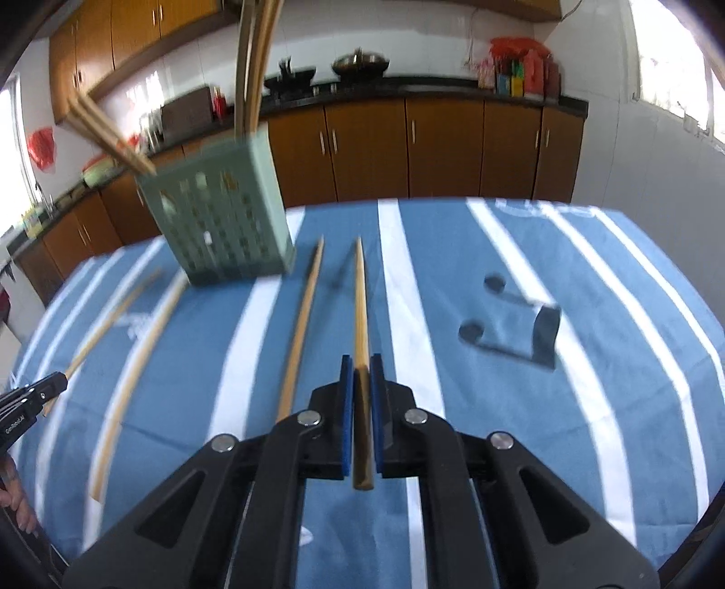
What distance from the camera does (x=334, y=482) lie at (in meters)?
0.13

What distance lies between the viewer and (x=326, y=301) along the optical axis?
24.0 cm

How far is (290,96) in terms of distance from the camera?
1.15 meters

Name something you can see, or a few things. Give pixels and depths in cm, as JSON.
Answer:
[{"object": "basket", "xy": [222, 222], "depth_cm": 22.7}]

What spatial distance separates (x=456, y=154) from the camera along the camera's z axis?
1230mm

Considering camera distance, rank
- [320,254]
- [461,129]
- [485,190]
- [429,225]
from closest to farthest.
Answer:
[320,254]
[429,225]
[461,129]
[485,190]

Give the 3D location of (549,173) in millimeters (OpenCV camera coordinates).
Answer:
(1135, -733, 1276)

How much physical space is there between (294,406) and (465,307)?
15.4cm

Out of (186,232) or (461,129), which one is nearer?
(186,232)

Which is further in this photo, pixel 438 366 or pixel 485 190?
pixel 485 190

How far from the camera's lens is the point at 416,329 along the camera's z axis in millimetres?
209

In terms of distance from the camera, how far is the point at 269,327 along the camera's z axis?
223 millimetres

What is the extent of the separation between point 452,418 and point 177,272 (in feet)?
1.15

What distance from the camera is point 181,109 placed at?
1255 mm

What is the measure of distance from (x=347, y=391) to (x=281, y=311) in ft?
0.52

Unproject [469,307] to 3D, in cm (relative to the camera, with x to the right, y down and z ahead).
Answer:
(9.0, 1.0, 21.9)

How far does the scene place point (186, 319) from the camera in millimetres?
240

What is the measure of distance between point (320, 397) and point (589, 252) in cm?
36.3
